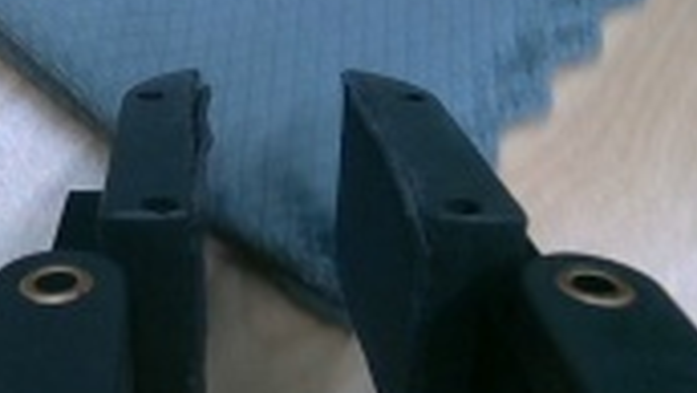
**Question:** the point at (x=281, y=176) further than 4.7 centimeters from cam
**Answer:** yes

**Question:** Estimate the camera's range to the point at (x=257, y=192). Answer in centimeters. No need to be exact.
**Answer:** 10

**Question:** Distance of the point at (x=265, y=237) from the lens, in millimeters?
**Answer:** 99

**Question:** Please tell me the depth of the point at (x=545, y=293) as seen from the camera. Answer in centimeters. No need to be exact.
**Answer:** 7

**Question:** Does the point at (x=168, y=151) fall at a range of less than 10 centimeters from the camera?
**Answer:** yes

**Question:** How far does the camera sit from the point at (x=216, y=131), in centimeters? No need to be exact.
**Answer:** 10

